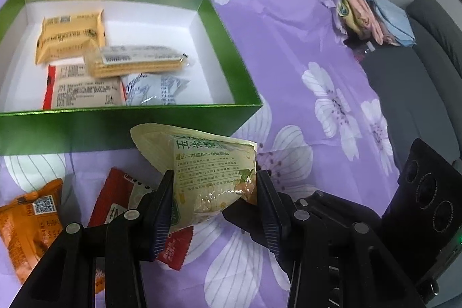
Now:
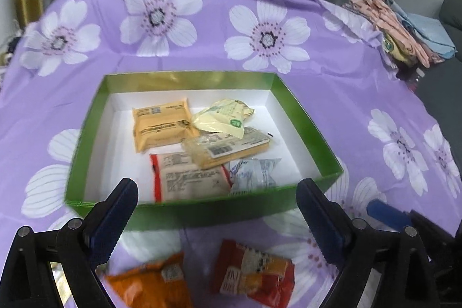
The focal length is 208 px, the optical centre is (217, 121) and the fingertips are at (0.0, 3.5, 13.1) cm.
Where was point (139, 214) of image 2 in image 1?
[21, 130]
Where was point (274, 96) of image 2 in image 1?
[200, 19]
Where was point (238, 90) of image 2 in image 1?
[161, 6]
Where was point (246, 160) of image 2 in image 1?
[145, 74]
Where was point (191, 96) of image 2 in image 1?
[108, 9]
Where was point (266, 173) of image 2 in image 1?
[166, 91]
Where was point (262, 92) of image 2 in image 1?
[188, 12]
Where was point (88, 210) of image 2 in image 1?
out of view
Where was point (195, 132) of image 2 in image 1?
[101, 44]
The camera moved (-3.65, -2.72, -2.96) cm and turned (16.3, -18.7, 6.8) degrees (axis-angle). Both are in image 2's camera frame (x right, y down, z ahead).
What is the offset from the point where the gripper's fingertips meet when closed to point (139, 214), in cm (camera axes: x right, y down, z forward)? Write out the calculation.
In image 1: (21, 130)
Lens distortion: too large to triangulate
Depth ≈ 15.4 cm
Right of the camera ≈ -6.6 cm
Down from the camera ≈ 7.8 cm
Offset = (right, down, depth) - fingertips = (-6.6, 7.8, 15.4) - (0.0, 3.5, 13.1) = (-6.6, 4.3, 2.3) cm
Between the fingers? no
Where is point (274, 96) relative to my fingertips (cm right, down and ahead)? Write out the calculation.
In image 1: (200, 19)
Lens distortion: too large to triangulate
Depth ≈ 33.2 cm
Right of the camera ≈ 9.4 cm
Down from the camera ≈ -4.2 cm
Offset = (right, down, depth) - fingertips = (9.4, -4.2, 33.2) - (0.0, 3.5, 13.1) = (9.4, -7.7, 20.1) cm
Between the fingers? no
